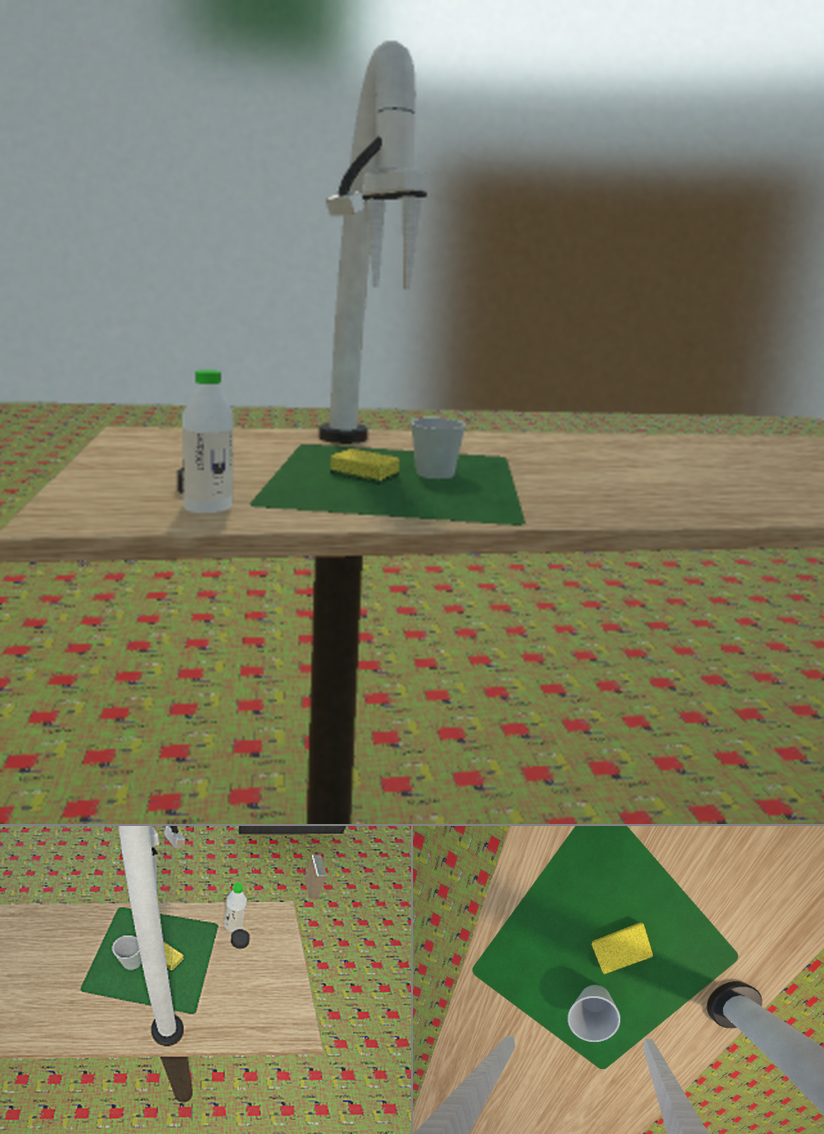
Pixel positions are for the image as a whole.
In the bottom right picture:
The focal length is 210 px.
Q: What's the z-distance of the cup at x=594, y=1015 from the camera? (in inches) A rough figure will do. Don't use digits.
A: Sixteen inches.
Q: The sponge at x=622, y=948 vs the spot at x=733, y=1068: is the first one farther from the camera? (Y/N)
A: N.
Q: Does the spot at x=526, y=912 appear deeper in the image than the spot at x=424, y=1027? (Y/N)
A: N.
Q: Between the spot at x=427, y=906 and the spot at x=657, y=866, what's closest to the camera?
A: The spot at x=657, y=866.
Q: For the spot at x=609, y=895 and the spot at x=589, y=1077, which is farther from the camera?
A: The spot at x=589, y=1077.
